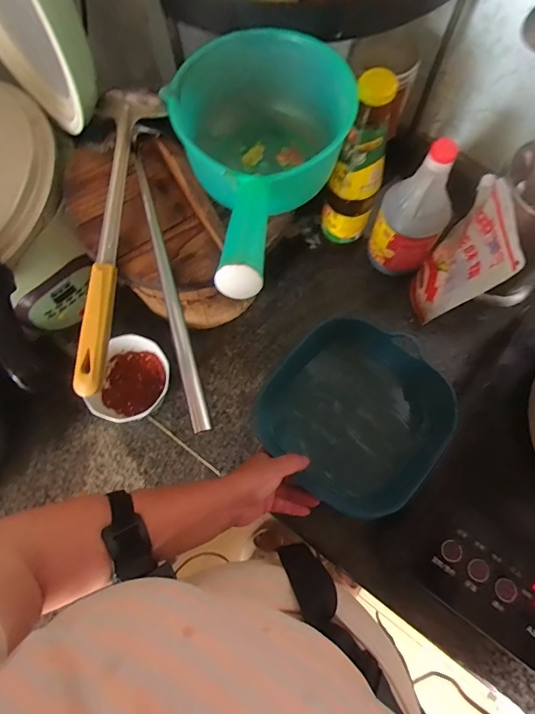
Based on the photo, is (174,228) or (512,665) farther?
(512,665)

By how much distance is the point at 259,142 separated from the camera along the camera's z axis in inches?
18.74

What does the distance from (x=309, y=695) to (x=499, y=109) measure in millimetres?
704

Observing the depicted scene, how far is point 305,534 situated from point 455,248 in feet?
1.405

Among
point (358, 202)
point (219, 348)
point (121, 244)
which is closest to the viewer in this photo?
point (121, 244)

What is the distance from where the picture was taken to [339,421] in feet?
1.806

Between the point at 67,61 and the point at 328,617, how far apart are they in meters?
0.504

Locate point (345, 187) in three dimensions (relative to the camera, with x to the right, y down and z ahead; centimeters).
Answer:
(9.9, -21.6, 53.6)

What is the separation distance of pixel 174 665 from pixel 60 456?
45.3 centimetres

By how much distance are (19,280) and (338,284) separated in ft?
1.429

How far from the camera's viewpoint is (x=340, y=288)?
26.13 inches

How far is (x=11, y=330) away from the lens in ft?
1.988

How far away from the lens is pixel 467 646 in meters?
0.501

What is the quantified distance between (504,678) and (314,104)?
0.675 m

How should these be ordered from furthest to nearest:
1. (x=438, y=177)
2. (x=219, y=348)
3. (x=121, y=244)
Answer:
1. (x=219, y=348)
2. (x=438, y=177)
3. (x=121, y=244)

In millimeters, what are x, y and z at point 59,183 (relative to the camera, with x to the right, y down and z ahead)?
(-242, -202, 492)

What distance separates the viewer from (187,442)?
1.943ft

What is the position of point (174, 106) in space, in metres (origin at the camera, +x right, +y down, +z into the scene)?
(-0.087, -0.233, 0.393)

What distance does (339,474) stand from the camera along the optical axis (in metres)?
0.538

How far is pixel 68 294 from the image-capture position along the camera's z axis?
21.29 inches

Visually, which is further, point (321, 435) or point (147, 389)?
point (147, 389)

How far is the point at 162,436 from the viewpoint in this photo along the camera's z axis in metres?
0.589

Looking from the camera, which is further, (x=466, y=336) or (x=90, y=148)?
(x=466, y=336)
